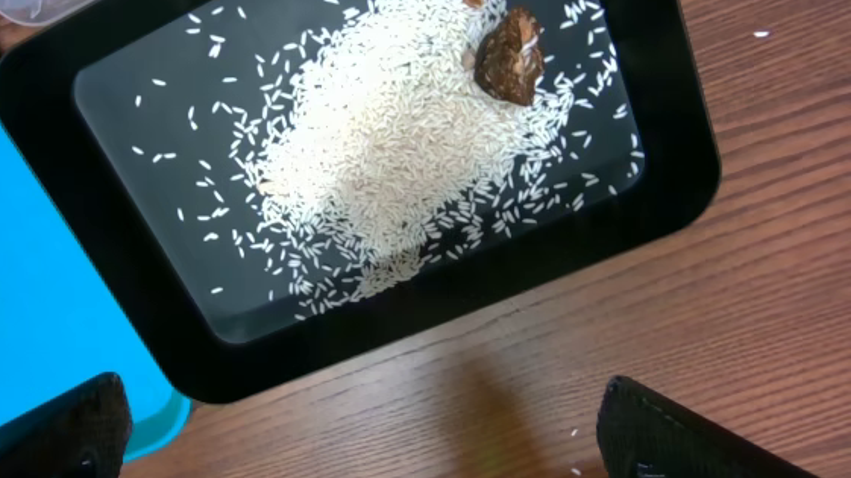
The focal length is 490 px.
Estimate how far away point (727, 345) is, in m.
0.272
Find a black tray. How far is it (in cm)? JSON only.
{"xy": [219, 372], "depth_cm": 26.4}
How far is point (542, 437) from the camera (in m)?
0.293
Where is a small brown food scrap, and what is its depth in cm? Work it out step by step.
Pixel: (508, 69)
Edge pixels: (497, 99), (526, 11)
Apparent span = √((526 - 497)² + (99 - 11)²) = 93 px
Real span ≈ 4.0 cm
Distance = focal length × real span / apparent span = 490 × 4.0 / 93 = 21.1 cm
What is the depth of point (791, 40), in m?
0.226
